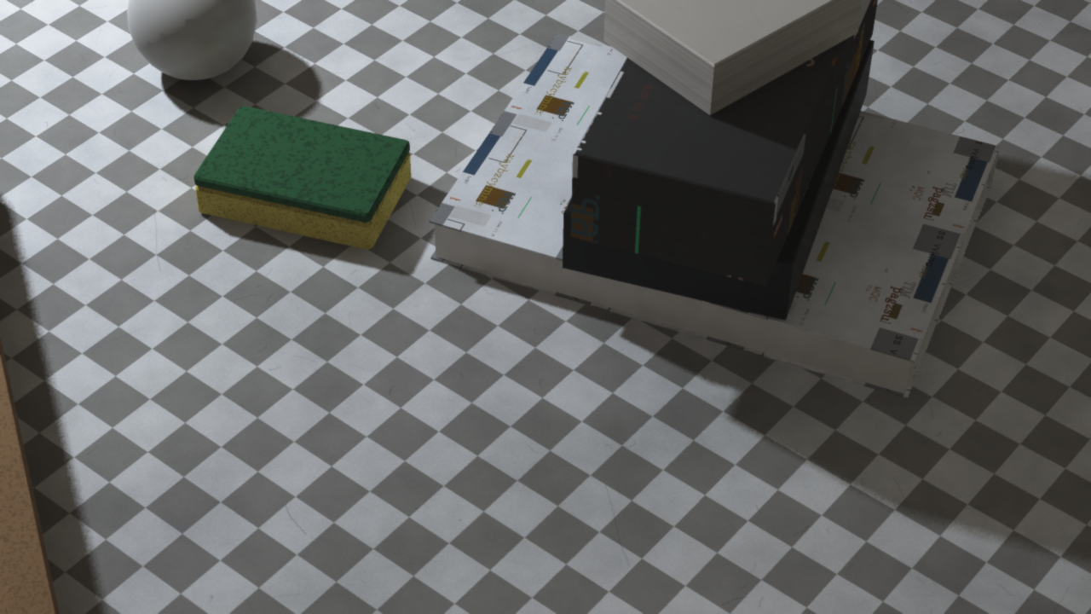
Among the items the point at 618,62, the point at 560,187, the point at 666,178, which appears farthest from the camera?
the point at 618,62

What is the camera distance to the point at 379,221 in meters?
1.001

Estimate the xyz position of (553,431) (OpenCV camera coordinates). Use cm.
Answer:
(0.4, 5.5, 91.7)

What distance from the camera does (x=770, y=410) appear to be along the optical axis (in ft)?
3.044

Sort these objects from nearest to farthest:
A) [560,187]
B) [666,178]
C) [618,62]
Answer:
[666,178] → [560,187] → [618,62]

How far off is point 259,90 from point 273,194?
0.114 metres

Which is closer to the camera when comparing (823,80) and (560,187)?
(823,80)

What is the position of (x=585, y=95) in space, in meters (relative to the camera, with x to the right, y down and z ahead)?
(0.021, -0.107, 1.049)

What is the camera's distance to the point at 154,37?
1.053 meters

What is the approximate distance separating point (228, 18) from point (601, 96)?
0.637 feet

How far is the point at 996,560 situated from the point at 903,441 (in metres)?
0.074

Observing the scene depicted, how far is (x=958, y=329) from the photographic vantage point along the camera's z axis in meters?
0.966

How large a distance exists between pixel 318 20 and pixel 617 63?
0.580 ft

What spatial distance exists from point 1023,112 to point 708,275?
249mm

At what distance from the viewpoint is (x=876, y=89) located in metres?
1.095

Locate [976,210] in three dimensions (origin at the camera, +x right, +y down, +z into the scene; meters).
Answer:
(0.213, -0.048, 1.022)

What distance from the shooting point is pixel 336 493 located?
89.0 centimetres

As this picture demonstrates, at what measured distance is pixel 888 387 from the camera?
0.936 metres

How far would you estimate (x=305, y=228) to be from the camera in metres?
1.001

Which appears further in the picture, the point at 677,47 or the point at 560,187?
the point at 560,187

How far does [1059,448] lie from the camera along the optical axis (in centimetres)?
91.4

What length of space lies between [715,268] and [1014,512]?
0.542 ft
